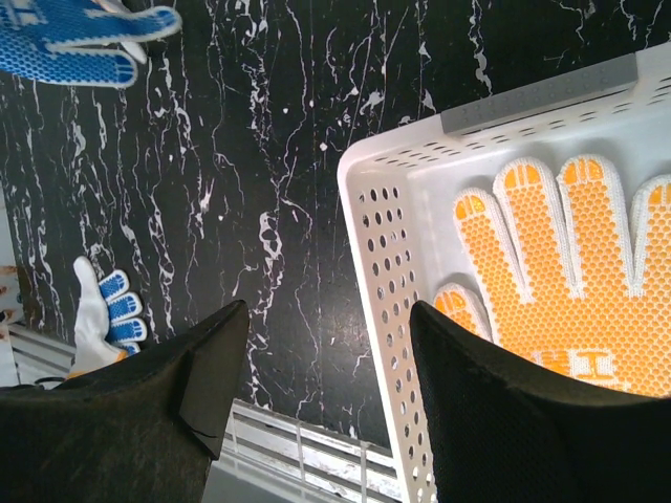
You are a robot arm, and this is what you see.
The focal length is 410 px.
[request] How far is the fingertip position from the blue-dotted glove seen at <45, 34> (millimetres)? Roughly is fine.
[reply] 324
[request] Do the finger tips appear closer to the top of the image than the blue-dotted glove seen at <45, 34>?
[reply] Nope.
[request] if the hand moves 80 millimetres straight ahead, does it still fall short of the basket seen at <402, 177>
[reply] Yep.
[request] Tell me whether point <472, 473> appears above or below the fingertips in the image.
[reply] Below.
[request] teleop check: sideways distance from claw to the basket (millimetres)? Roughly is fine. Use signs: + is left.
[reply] -49
